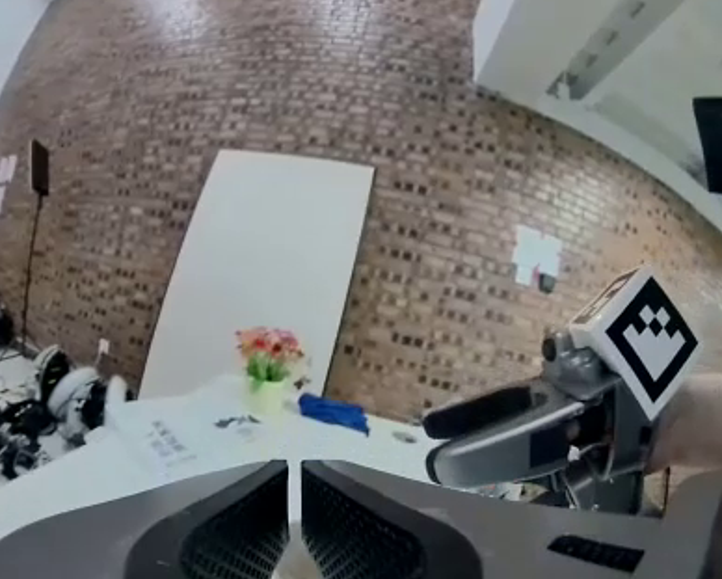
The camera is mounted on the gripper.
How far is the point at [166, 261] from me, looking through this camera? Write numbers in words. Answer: one hundred forty-three centimetres
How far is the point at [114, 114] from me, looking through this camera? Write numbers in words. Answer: one hundred forty-six centimetres
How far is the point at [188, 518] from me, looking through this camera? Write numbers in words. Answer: six centimetres
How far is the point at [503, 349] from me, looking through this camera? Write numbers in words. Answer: one hundred forty-nine centimetres
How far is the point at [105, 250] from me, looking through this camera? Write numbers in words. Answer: one hundred forty-one centimetres
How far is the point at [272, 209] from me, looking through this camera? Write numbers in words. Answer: one hundred thirty-four centimetres
